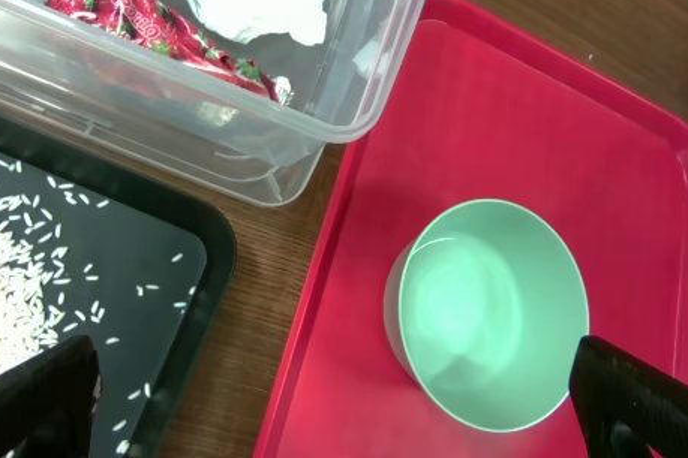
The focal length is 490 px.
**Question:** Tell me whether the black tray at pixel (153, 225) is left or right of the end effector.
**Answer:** Left, I think.

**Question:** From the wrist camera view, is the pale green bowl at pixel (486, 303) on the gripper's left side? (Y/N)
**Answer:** N

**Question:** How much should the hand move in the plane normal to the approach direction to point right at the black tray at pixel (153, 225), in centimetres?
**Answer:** Aligning the claw with the black tray at pixel (153, 225) in the gripper's own frame takes 9.7 centimetres left and 5.6 centimetres down.

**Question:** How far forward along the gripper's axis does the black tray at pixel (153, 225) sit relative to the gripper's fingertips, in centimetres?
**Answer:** The black tray at pixel (153, 225) is 14.8 centimetres ahead.

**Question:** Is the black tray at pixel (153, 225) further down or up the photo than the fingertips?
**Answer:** In the photo, the black tray at pixel (153, 225) appears further up.

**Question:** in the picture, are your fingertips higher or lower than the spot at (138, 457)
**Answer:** The fingertips are higher in the picture.

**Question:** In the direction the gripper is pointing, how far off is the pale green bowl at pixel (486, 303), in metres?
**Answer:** Something like 0.172 metres.

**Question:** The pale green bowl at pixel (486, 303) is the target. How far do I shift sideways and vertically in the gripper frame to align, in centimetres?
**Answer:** Aligning the claw with the pale green bowl at pixel (486, 303) in the gripper's frame takes 9.2 centimetres right and 12.6 centimetres down.

